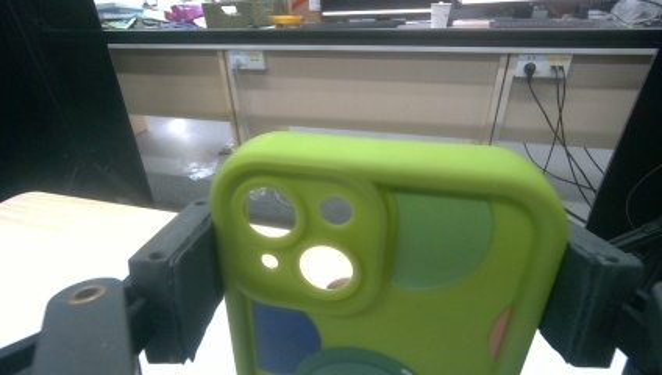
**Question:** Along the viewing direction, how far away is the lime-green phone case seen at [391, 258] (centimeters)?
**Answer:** Approx. 7.7 centimeters.

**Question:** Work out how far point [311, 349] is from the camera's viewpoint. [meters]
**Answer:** Approx. 0.089 meters.

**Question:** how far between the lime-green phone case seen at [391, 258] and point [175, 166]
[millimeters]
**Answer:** Approx. 2147 millimeters.

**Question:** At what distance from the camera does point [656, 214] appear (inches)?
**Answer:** Approx. 42.1 inches.

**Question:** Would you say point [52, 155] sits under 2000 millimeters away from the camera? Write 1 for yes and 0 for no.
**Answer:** 1

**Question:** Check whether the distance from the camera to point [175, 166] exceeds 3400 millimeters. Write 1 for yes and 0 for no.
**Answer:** 0

